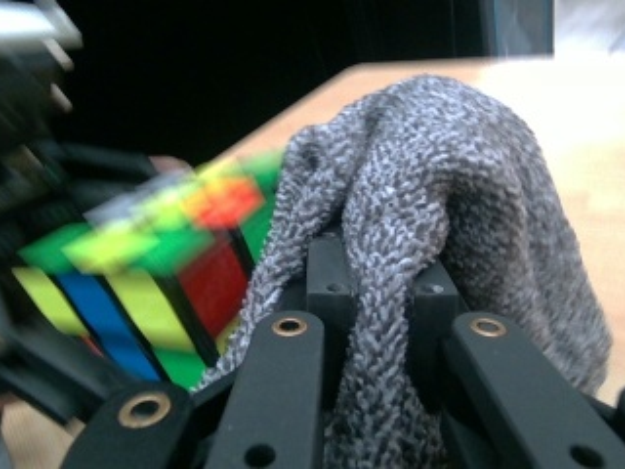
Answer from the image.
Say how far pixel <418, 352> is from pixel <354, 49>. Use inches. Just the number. 60.2
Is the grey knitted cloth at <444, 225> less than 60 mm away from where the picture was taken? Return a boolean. false
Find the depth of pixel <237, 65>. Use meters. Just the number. 1.191
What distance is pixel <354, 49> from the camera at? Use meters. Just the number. 1.450
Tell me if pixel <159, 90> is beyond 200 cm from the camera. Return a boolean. false
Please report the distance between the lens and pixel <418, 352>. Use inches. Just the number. 3.0
